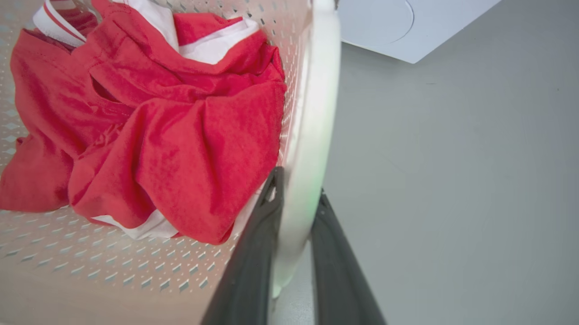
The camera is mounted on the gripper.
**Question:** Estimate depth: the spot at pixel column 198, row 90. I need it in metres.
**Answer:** 0.21 m.

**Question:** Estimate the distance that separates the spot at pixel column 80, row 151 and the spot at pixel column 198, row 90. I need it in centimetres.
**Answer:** 12 cm.

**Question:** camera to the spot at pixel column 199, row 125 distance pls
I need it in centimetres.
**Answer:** 19 cm.

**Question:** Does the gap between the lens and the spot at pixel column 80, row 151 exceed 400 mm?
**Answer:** No.

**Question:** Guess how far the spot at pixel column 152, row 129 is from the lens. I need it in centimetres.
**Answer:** 19 cm.

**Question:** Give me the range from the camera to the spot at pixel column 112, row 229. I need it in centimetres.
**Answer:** 21 cm.

